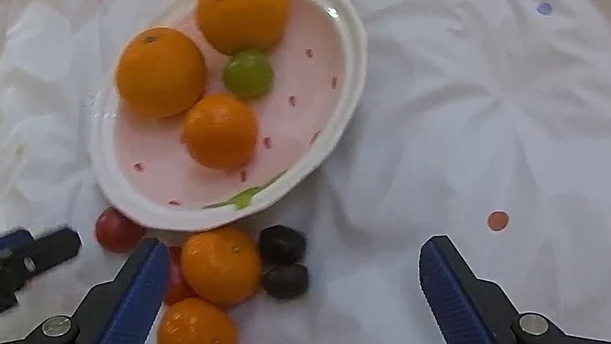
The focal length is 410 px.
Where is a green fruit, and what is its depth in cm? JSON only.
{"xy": [249, 73], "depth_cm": 25.3}
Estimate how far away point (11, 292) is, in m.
0.130
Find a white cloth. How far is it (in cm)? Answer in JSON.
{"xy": [605, 33], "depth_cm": 18.4}
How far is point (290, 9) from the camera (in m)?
0.277
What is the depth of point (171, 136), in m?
0.276
